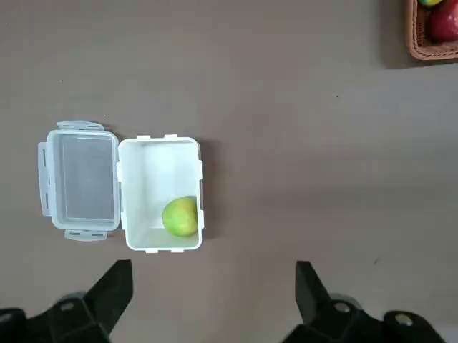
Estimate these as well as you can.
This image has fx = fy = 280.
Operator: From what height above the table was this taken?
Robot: The camera is 617 millimetres above the table.
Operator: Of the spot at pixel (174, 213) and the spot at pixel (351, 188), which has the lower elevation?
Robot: Of the spot at pixel (174, 213) and the spot at pixel (351, 188), the spot at pixel (351, 188) is lower.
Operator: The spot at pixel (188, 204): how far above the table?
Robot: Measured up from the table, the spot at pixel (188, 204) is at 49 millimetres.
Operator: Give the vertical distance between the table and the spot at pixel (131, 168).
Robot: The spot at pixel (131, 168) is 59 millimetres above the table.
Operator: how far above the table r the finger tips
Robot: To bring its tips level with the table, the hand must descend 470 millimetres.
